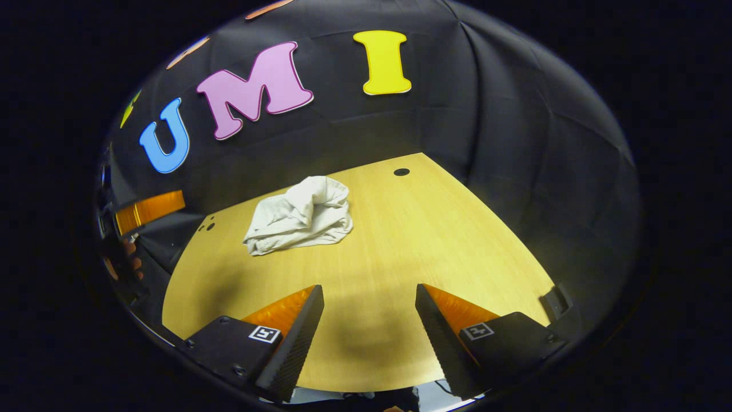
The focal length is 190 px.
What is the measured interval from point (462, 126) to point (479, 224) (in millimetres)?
505

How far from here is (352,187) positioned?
0.60m

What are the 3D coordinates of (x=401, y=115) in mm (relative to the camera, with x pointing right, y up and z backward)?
(124, 393, -582)

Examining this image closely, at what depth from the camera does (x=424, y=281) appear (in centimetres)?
28.9

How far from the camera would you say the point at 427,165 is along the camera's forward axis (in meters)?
0.63

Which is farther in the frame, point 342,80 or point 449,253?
point 342,80

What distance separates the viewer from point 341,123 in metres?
0.56

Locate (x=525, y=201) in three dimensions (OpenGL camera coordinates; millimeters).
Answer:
(601, 41, -505)

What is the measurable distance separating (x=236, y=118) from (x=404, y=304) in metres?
0.72

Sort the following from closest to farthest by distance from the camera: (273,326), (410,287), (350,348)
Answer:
1. (273,326)
2. (350,348)
3. (410,287)

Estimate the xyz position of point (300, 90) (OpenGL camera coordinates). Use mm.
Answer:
(-203, 414, -419)

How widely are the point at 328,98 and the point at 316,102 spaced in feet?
0.13

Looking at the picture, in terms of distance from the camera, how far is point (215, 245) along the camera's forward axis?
49.5cm

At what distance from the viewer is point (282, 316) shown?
91mm

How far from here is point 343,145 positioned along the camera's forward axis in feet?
2.08

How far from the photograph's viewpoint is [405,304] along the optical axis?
260 mm

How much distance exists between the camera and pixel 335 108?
50.7 centimetres

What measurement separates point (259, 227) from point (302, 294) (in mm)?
388

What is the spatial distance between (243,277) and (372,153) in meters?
0.65

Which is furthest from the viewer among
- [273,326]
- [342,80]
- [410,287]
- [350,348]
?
[342,80]

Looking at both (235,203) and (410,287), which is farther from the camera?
(235,203)

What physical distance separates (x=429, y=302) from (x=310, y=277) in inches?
11.60

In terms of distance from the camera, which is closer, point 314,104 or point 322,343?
point 322,343
